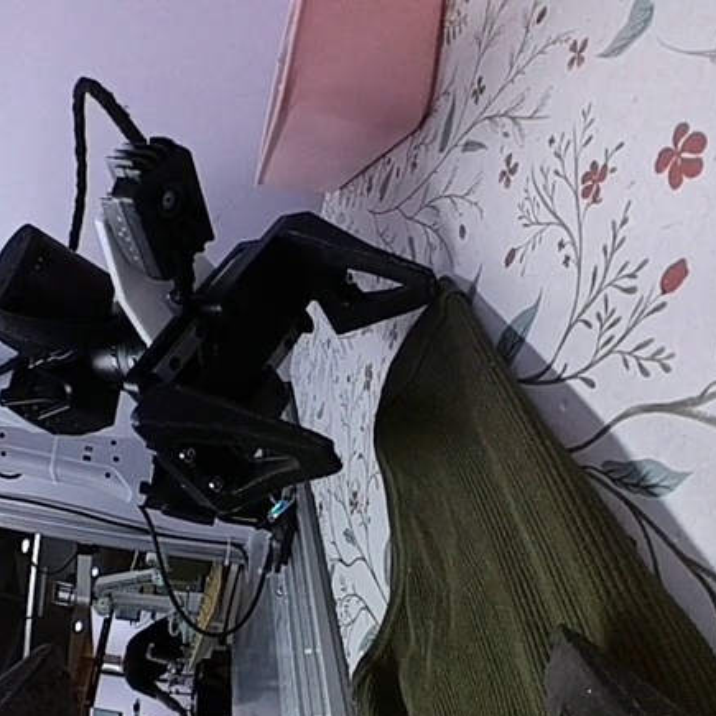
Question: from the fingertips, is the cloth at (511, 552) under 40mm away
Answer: No.

